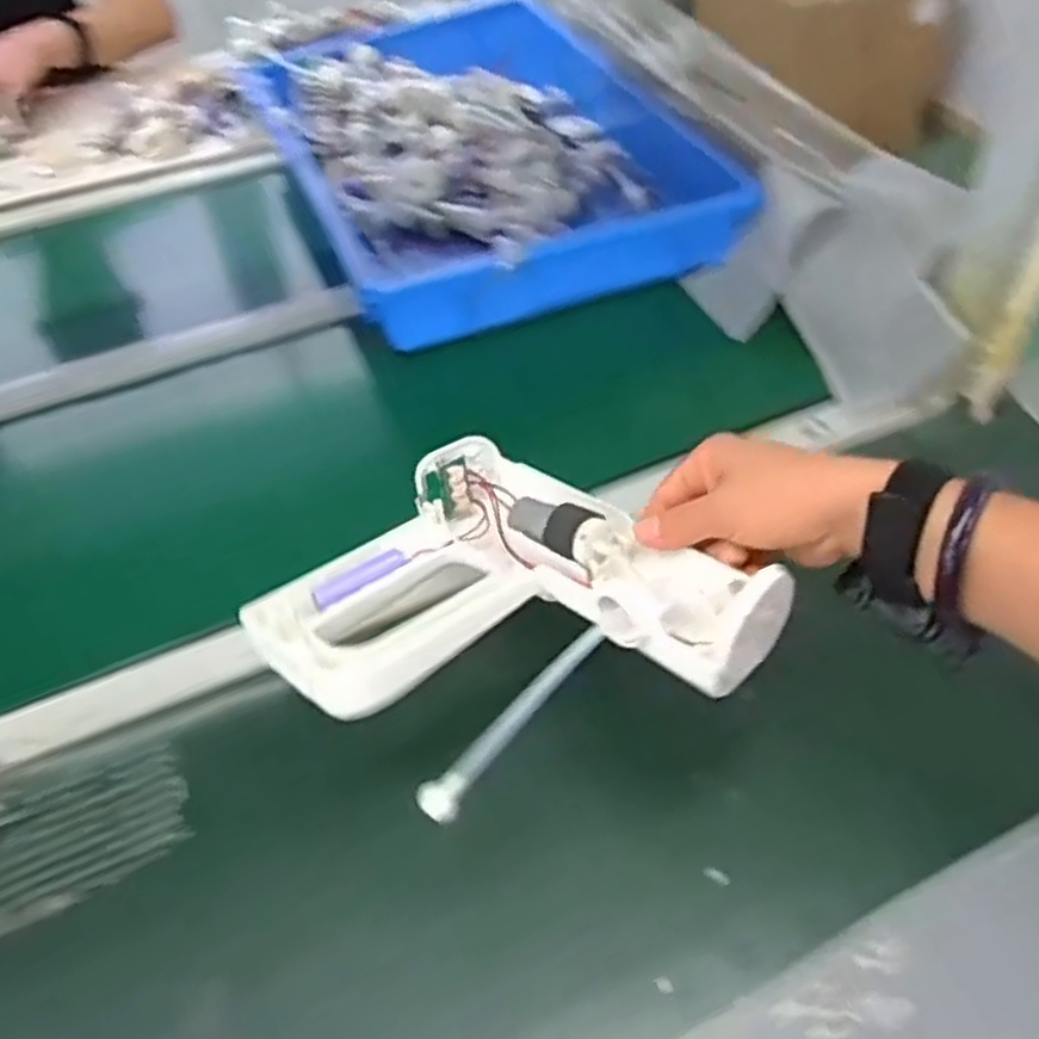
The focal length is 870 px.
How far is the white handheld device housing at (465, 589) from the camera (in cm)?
42.6
